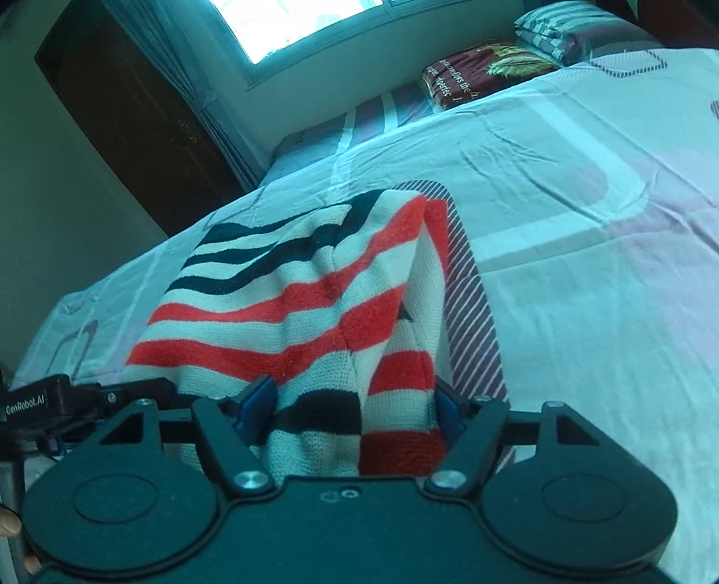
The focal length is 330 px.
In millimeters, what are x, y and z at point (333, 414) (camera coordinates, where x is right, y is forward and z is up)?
(-7, 109, -37)

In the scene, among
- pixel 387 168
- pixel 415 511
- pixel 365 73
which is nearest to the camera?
pixel 415 511

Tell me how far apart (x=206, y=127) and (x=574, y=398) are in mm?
2004

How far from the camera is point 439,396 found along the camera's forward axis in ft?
0.365

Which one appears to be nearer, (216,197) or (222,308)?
(222,308)

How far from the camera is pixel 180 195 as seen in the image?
2.009 metres

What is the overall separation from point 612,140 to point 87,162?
2694mm

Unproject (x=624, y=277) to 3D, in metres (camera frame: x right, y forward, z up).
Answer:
(0.136, 0.128, 0.014)

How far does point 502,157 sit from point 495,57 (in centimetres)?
112.1

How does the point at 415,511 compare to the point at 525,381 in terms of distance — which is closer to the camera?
the point at 415,511

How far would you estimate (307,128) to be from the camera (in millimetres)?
1617

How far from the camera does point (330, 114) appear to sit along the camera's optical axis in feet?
5.245

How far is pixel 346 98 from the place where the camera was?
152.7 cm

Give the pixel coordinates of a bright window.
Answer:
[292, 22]

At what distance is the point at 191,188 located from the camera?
1971mm

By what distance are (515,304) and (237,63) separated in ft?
6.442

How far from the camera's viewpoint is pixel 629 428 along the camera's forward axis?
9.1 cm

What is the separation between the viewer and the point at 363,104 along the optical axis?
1.509 metres
